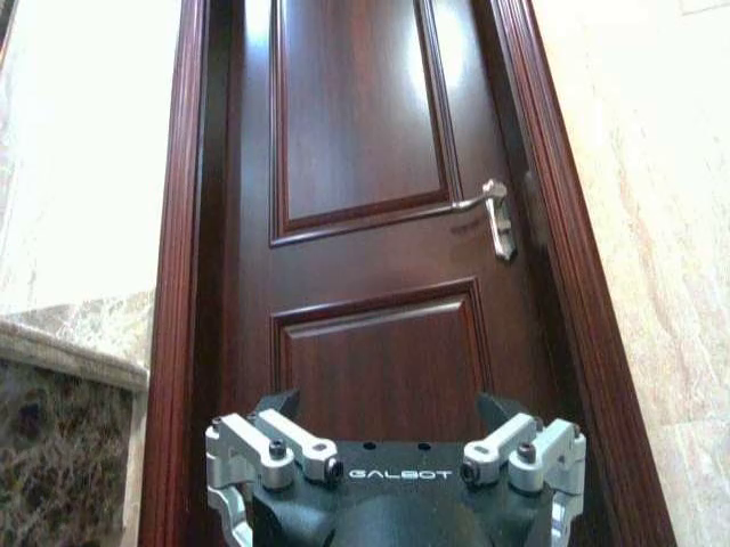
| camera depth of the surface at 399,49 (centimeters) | 95 |
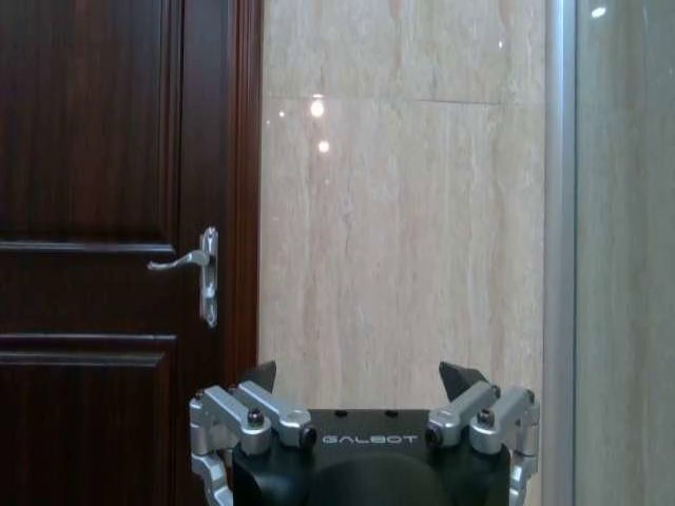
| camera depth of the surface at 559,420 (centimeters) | 56 |
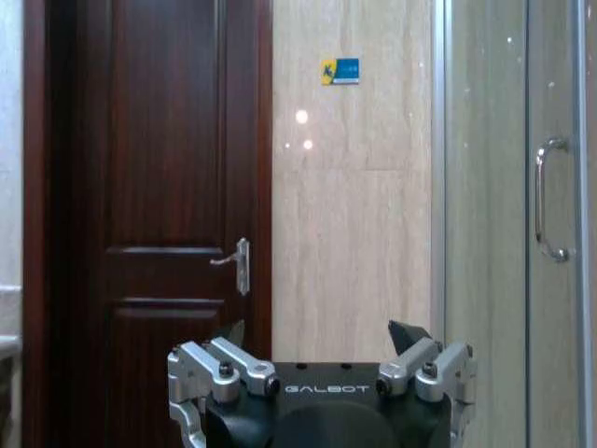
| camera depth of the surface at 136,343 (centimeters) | 108 |
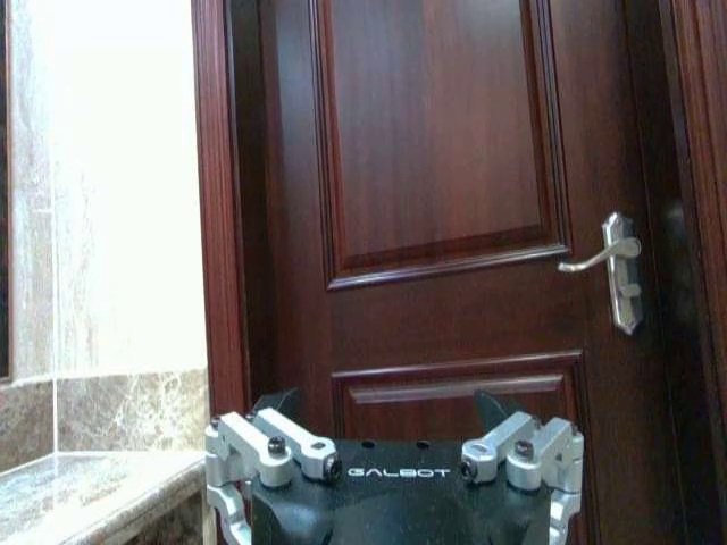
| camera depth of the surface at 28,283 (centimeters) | 72 |
